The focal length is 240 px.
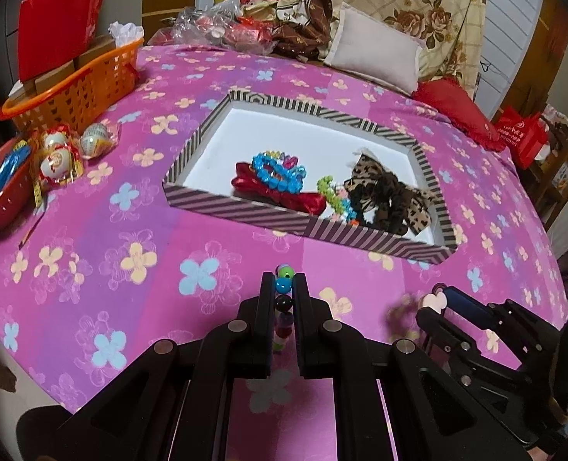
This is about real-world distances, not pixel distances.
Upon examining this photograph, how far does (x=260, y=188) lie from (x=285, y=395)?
18.9 centimetres

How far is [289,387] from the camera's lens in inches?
6.25

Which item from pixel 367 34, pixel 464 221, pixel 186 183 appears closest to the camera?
pixel 186 183

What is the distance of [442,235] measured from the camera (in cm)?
25.3

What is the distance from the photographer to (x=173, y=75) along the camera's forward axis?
42.4 cm

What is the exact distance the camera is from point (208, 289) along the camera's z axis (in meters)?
0.194

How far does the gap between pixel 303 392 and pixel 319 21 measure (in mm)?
1077

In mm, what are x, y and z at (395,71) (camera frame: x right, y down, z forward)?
(444, -627, 715)

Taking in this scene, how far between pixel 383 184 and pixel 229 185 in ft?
0.589

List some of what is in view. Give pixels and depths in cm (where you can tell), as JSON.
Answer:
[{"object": "orange basket", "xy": [76, 88]}, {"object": "striped box", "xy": [246, 208], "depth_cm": 21.4}, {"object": "red cushion", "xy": [459, 111], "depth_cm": 60.8}, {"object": "white pillow", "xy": [374, 59], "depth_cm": 70.7}]

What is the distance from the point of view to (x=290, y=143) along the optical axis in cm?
32.4

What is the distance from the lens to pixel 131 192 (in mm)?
234

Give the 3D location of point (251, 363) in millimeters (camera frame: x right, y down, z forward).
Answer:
(-10, 41, 64)

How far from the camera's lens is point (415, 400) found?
4.2cm

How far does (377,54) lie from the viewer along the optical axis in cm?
70.1

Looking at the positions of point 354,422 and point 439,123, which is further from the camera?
point 439,123

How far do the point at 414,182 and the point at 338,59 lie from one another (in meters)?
0.701

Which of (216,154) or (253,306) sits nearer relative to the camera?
(253,306)
